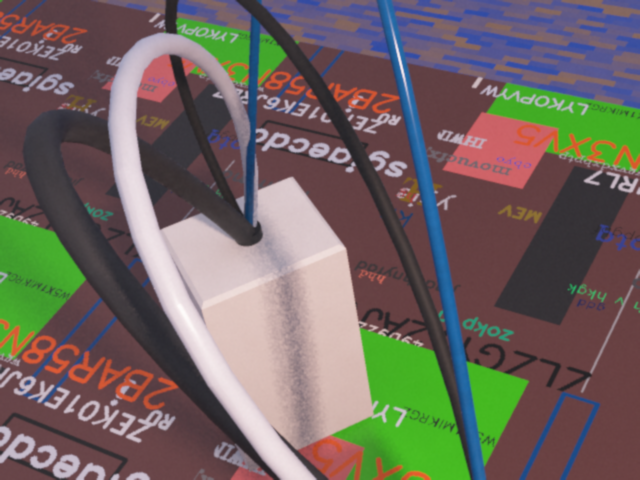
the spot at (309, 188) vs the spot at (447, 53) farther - The spot at (447, 53).
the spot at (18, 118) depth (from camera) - 82 cm.
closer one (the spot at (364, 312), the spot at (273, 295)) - The spot at (273, 295).
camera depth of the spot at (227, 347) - 51 cm.
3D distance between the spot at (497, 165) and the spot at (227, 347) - 27 cm.
